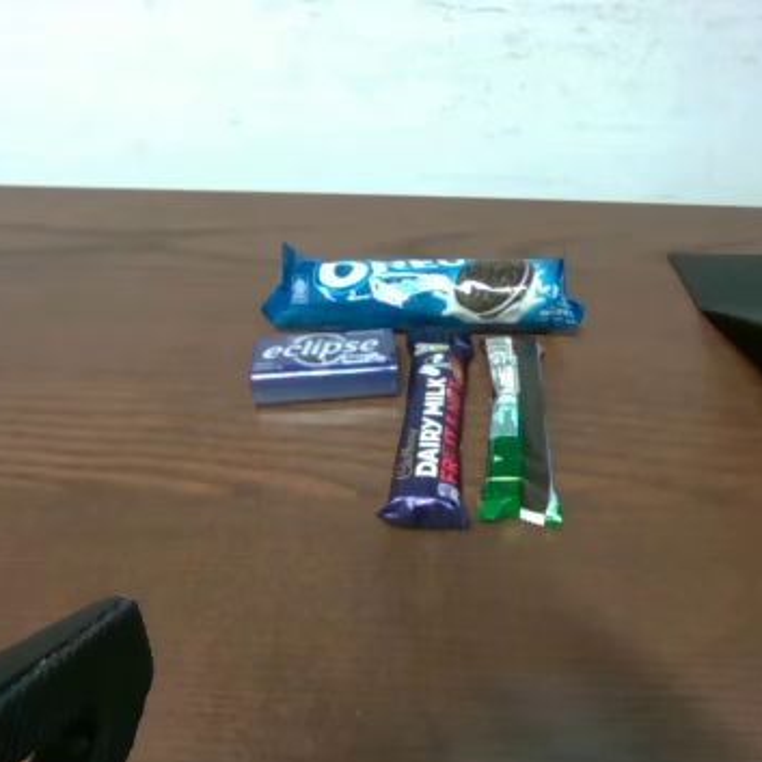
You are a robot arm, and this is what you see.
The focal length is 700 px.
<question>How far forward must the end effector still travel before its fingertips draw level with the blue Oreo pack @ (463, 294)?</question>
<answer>32.2 centimetres</answer>
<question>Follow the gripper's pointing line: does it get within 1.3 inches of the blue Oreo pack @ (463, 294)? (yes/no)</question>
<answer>No</answer>
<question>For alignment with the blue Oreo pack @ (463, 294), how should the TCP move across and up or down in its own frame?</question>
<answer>0.2 centimetres to the left, then 5.8 centimetres down</answer>
